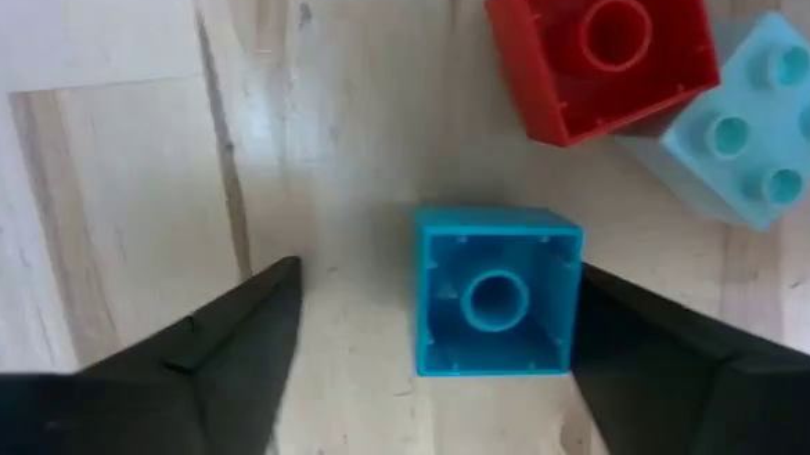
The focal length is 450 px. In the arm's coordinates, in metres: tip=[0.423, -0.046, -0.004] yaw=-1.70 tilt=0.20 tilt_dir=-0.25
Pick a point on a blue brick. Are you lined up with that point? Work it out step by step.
Blue brick: at (493, 293)
Going straight down, the gripper lands at: (435, 281)
Gap right in the image ≈ 0.010 m
Gap up in the image ≈ 0.003 m
Image right, in the arm's axes = (cos(yaw), sin(yaw)) = (cos(-1.70), sin(-1.70)) = (-0.129, -0.992)
Image up, in the arm's axes = (-sin(yaw), cos(yaw)) = (0.992, -0.129)
Move = gap right × image right + gap up × image up = 0.010 × (-0.129, -0.992) + 0.003 × (0.992, -0.129) = (0.002, -0.010) m
New position = tip + move = (0.423, -0.046) + (0.002, -0.010) = (0.425, -0.056) m
Distance to move = √(0.002² + (-0.010)²) = 0.010 m
Lined up (within 0.02 m)? 0.010 < 0.02, so yes
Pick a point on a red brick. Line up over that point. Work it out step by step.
Red brick: at (601, 43)
Going straight down, the gripper lands at: (435, 281)
Gap right in the image ≈ 0.028 m
Gap up in the image ≈ 0.053 m
Image right, in the arm's axes = (cos(yaw), sin(yaw)) = (cos(-1.70), sin(-1.70)) = (-0.129, -0.992)
Image up, in the arm's axes = (-sin(yaw), cos(yaw)) = (0.992, -0.129)
Move = gap right × image right + gap up × image up = 0.028 × (-0.129, -0.992) + 0.053 × (0.992, -0.129) = (0.049, -0.035) m
New position = tip + move = (0.423, -0.046) + (0.049, -0.035) = (0.472, -0.081) m
Distance to move = √(0.049² + (-0.035)²) = 0.060 m
Lined up to begin with (within 0.02 m)? 0.060 ≥ 0.02, so no
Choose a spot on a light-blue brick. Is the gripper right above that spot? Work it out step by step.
Light-blue brick: at (742, 123)
Going straight down, the gripper lands at: (435, 281)
Gap right in the image ≈ 0.057 m
Gap up in the image ≈ 0.038 m
Image right, in the arm's axes = (cos(yaw), sin(yaw)) = (cos(-1.70), sin(-1.70)) = (-0.129, -0.992)
Image up, in the arm's axes = (-sin(yaw), cos(yaw)) = (0.992, -0.129)
Move = gap right × image right + gap up × image up = 0.057 × (-0.129, -0.992) + 0.038 × (0.992, -0.129) = (0.030, -0.061) m
New position = tip + move = (0.423, -0.046) + (0.030, -0.061) = (0.453, -0.107) m
Distance to move = √(0.030² + (-0.061)²) = 0.068 m
Lined up (within 0.02 m)? 0.068 ≥ 0.02, so no
